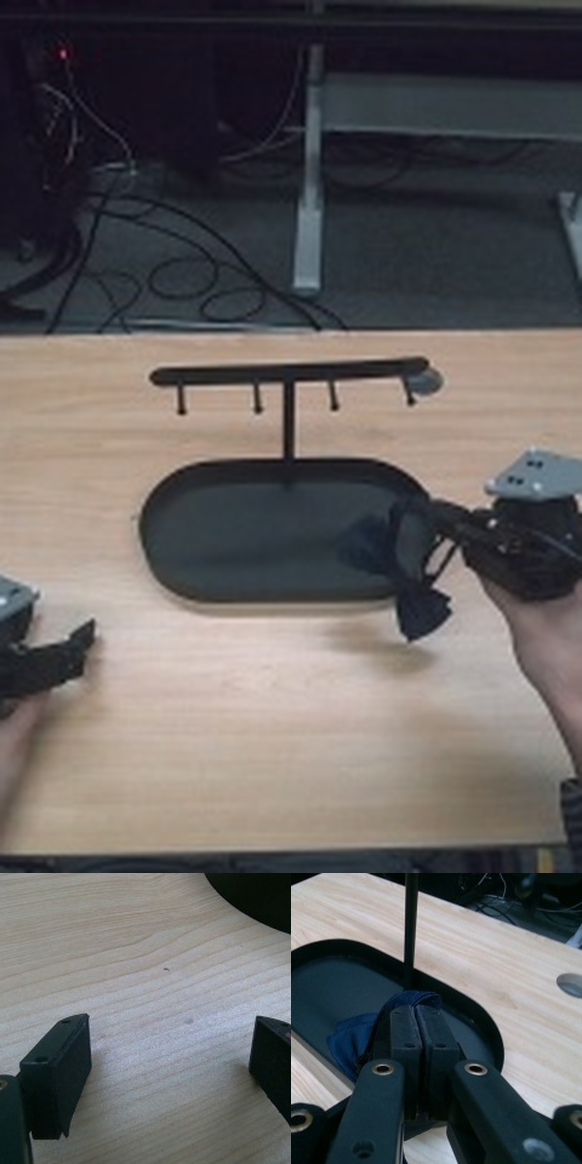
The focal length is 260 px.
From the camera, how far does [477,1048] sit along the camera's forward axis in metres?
0.291

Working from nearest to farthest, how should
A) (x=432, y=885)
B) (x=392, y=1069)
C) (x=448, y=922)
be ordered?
(x=392, y=1069)
(x=448, y=922)
(x=432, y=885)

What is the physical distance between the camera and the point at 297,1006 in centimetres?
30.2

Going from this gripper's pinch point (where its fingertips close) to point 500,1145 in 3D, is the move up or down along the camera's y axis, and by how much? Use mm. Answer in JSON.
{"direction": "down", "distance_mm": 17}

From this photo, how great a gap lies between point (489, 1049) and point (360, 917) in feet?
1.060

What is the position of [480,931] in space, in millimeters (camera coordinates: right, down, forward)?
(69, -141, 445)

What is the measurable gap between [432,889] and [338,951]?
1430 mm

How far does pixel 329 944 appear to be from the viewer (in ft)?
1.148

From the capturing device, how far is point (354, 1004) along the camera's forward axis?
31.3cm

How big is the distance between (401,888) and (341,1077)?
0.432 m

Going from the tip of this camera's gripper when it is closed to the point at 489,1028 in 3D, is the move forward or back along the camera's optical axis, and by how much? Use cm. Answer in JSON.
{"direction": "forward", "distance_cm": 17.5}

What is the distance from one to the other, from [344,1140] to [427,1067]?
0.039 m

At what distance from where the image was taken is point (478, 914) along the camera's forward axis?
0.479 meters

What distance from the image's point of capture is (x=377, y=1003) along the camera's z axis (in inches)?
12.54

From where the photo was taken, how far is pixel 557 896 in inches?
72.62

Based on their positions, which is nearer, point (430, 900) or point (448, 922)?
point (448, 922)

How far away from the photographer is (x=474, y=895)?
5.552 feet

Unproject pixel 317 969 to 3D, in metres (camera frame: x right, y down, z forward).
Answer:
(-0.167, -0.069, 0.347)

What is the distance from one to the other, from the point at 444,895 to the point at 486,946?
133.1 centimetres

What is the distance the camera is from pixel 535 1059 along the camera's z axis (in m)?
0.295

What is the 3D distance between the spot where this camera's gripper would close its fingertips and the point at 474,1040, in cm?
19.2

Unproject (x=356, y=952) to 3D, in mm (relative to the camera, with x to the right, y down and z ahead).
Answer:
(-112, -94, 359)

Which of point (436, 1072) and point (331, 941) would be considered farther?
point (331, 941)

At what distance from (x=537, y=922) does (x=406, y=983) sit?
5.314 feet

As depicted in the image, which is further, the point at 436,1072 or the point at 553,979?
the point at 553,979

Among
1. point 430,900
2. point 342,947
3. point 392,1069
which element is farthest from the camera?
point 430,900

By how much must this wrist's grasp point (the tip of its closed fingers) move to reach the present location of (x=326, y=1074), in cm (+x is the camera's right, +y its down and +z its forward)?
(-10.0, 5.1, 14.0)
